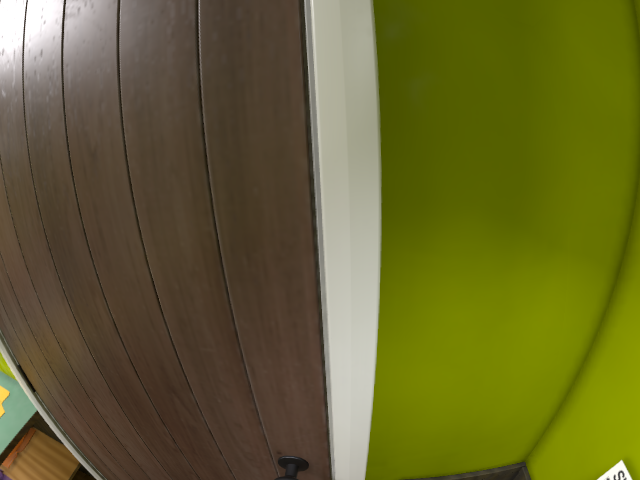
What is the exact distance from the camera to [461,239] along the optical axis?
1.264 ft

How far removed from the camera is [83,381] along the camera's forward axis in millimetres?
448

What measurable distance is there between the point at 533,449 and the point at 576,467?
19.5 centimetres

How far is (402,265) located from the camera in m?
0.41

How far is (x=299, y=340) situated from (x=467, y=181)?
27.6 cm

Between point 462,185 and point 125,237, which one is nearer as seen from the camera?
point 125,237

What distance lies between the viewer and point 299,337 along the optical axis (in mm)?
336

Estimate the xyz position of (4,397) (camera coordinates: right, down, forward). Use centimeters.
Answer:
(-119.3, 59.6, 65.4)

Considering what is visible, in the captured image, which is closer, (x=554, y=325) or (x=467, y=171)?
(x=467, y=171)

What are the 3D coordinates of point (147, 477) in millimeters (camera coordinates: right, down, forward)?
(-460, 634, 586)

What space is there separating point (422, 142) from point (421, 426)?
1.700 ft

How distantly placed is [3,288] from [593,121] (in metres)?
1.05

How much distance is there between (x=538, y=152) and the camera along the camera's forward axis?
0.33 m

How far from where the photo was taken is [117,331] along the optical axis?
1.232 ft

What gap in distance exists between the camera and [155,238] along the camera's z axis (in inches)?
12.28

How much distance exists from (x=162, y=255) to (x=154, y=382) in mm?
233

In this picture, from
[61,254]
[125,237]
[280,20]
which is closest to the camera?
[280,20]

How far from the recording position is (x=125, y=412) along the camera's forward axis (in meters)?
0.46

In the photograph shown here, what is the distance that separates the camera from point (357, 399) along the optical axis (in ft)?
1.13

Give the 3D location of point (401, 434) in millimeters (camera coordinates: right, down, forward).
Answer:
(163, 390, 537)

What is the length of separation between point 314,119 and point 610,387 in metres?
0.65

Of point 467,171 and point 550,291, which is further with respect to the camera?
point 550,291

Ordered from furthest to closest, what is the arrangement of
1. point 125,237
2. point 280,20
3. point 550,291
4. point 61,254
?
point 550,291, point 61,254, point 125,237, point 280,20
